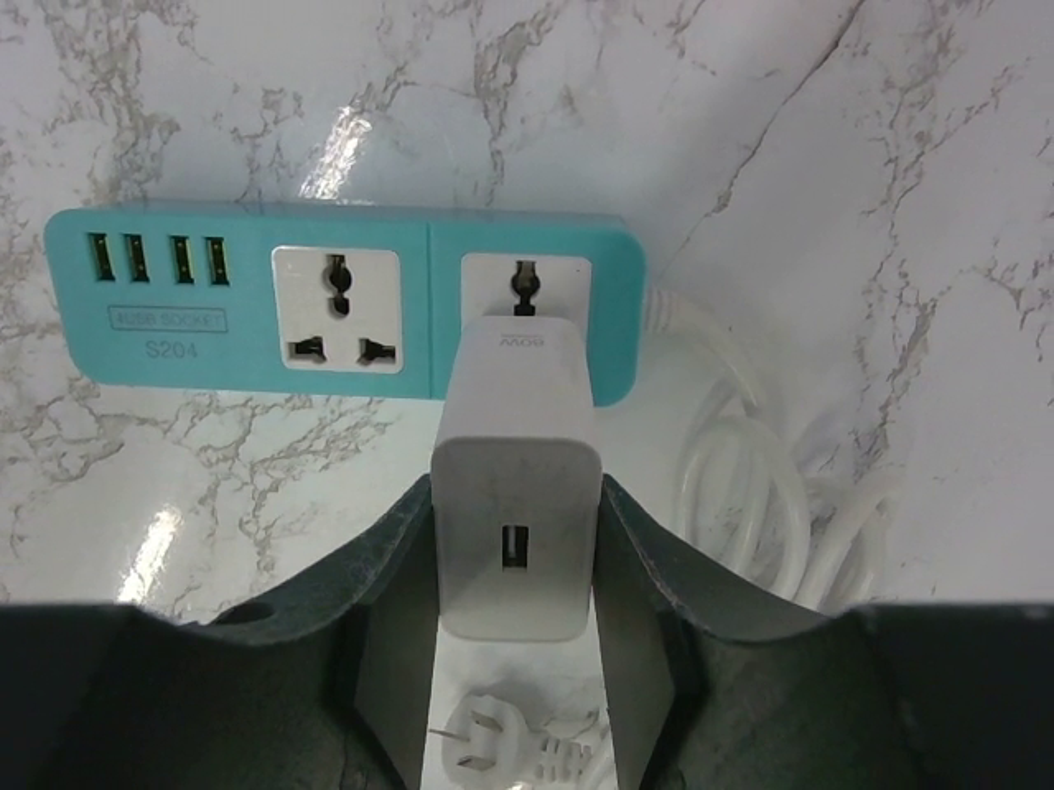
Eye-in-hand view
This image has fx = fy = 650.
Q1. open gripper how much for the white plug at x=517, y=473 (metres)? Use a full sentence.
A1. For the white plug at x=517, y=473, the width is 0.031m.

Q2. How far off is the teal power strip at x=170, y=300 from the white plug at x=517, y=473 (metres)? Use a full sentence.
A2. A string stretched from the white plug at x=517, y=473 to the teal power strip at x=170, y=300 would measure 0.115m.

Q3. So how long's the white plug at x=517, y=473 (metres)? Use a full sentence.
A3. At full length, the white plug at x=517, y=473 measures close to 0.076m.

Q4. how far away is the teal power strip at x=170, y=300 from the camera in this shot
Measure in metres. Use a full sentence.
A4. The camera's distance to the teal power strip at x=170, y=300 comes out to 0.172m.

